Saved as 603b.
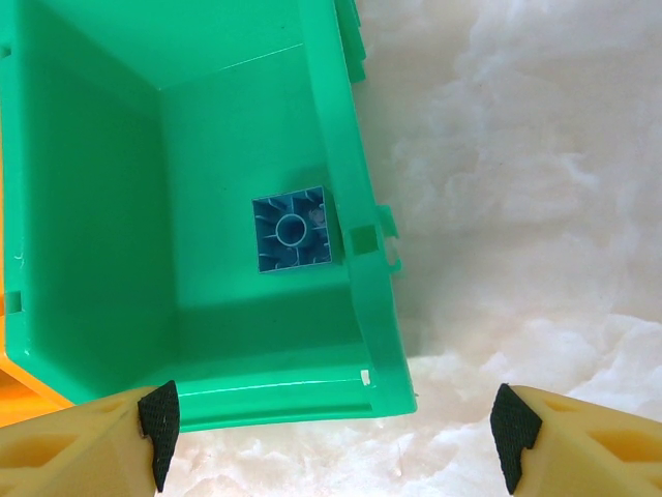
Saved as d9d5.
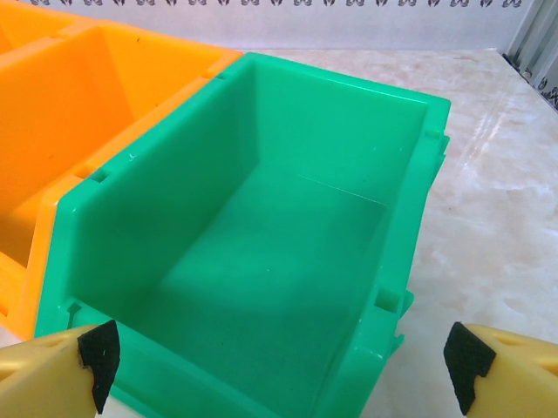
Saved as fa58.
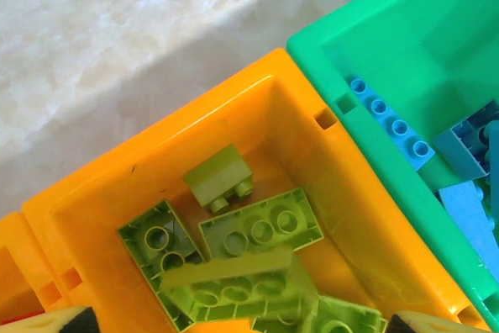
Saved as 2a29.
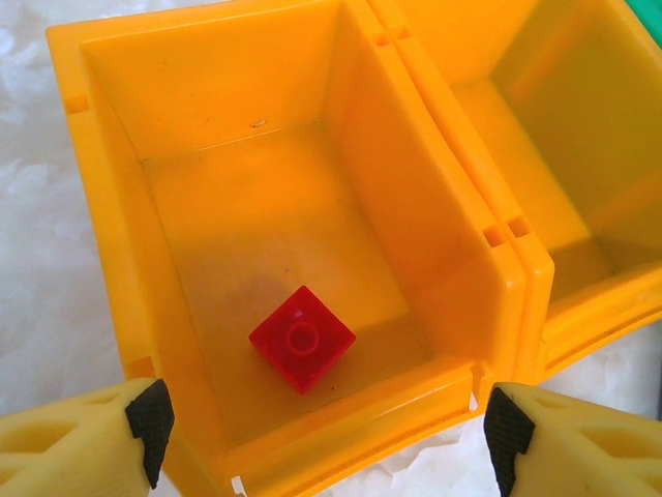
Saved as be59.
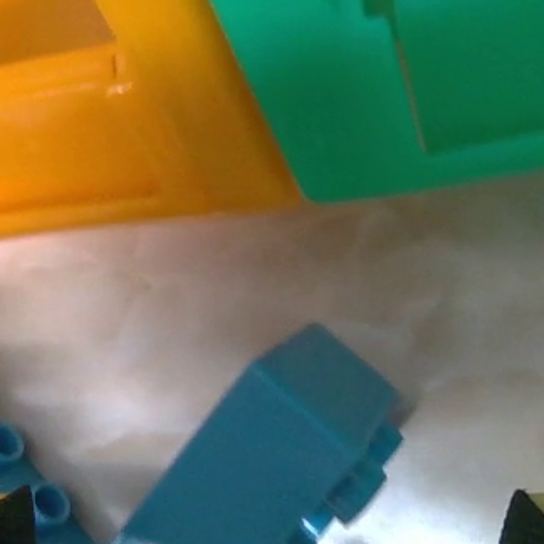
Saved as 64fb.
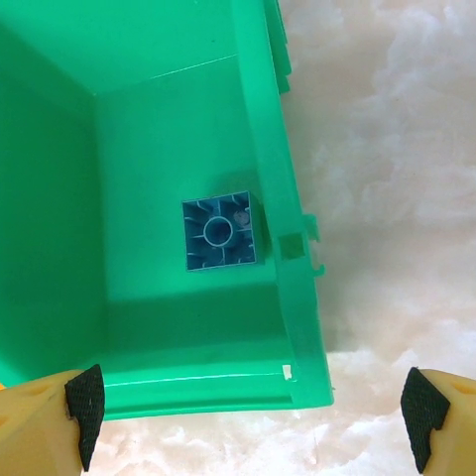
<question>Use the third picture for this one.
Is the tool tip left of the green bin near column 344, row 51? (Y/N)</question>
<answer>Y.</answer>
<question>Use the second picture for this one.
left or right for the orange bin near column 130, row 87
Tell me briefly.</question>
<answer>The orange bin near column 130, row 87? left.</answer>
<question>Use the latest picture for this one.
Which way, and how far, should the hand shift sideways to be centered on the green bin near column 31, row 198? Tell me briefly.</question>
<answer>Maybe 0.090 metres to the left.</answer>
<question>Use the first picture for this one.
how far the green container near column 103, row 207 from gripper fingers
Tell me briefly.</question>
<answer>It's 0.125 metres.</answer>
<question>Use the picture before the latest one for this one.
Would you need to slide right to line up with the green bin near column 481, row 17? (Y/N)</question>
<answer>Y.</answer>
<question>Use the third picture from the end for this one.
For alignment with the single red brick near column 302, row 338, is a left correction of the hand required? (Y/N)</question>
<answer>Y.</answer>
